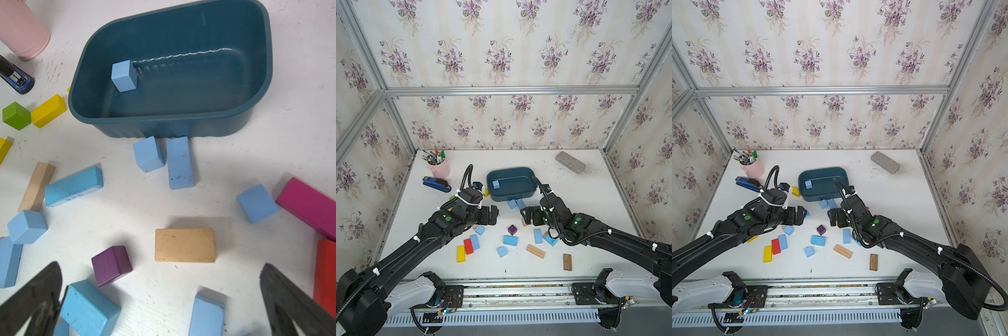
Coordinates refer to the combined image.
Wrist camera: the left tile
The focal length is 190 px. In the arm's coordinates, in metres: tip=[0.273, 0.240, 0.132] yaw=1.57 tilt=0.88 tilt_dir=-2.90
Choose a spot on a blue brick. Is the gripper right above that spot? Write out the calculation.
Blue brick: at (89, 308)
Going straight down, the gripper lands at: (190, 262)
Error right in the picture ≈ -0.107 m
Error up in the picture ≈ -0.043 m
Picture right, in the arm's axes = (cos(yaw), sin(yaw)) = (cos(1.57), sin(1.57)) = (0.001, 1.000)
Picture up, in the arm's axes = (-sin(yaw), cos(yaw)) = (-1.000, 0.001)
Move = error right * picture right + error up * picture up = -0.107 * (0.001, 1.000) + (-0.043) * (-1.000, 0.001) = (0.043, -0.107) m
Goal = tip + move = (0.273, 0.240) + (0.043, -0.107) = (0.316, 0.133) m
Length of the move = sqrt(0.043^2 + (-0.107)^2) = 0.115 m
Lined up (within 0.02 m)? 0.115 >= 0.02, so no
